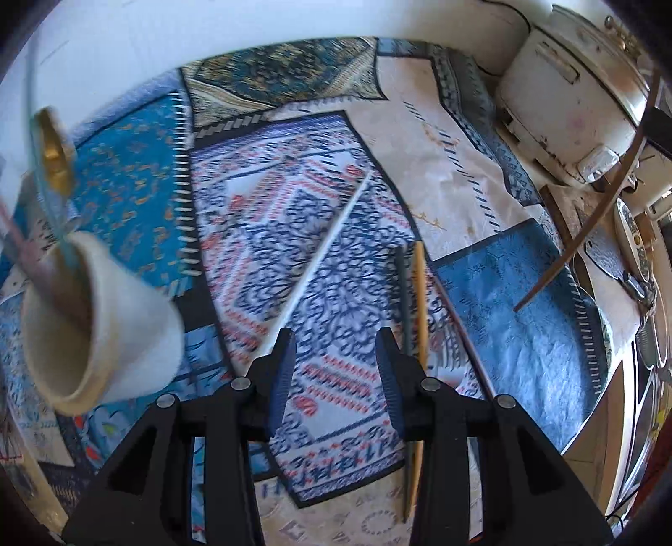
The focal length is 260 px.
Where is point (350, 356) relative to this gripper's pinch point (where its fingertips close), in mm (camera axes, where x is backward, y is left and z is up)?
(-41, -9, -25)

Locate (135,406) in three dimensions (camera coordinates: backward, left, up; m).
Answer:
(-0.130, 0.154, -0.104)

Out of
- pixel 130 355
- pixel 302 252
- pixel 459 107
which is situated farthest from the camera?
pixel 459 107

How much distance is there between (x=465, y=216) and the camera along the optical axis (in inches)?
8.96

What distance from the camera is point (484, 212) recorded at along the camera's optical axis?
0.236 m

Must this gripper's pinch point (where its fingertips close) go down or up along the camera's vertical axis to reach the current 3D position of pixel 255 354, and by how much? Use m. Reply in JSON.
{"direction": "down", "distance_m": 0.022}

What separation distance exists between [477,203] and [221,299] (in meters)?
0.257

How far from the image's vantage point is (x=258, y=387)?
7.8 centimetres

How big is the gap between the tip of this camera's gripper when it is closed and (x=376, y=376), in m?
0.062

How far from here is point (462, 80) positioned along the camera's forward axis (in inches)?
10.59

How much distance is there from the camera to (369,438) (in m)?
0.153

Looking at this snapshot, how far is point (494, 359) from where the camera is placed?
18.5 cm

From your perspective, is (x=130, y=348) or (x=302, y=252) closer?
(x=130, y=348)

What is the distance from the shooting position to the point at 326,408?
0.516 ft

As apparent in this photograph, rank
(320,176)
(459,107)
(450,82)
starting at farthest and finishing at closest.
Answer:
(459,107) → (450,82) → (320,176)

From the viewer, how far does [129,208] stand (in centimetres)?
18.0

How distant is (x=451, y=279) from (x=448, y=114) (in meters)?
0.251

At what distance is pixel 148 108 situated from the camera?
195mm

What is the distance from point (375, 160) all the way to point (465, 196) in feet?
0.331

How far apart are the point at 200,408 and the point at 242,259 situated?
129 millimetres

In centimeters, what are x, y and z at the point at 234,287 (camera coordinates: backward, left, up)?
(-17.5, 7.4, -1.2)

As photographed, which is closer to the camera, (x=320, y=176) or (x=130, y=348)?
(x=130, y=348)

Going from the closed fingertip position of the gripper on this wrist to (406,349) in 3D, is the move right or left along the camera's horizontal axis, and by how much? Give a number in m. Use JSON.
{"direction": "right", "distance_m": 0.051}

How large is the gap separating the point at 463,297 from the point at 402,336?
66 mm

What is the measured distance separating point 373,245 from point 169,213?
0.175 metres

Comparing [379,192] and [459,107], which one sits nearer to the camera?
[379,192]

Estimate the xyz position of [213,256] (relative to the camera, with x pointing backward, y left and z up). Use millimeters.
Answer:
(-178, 92, 11)
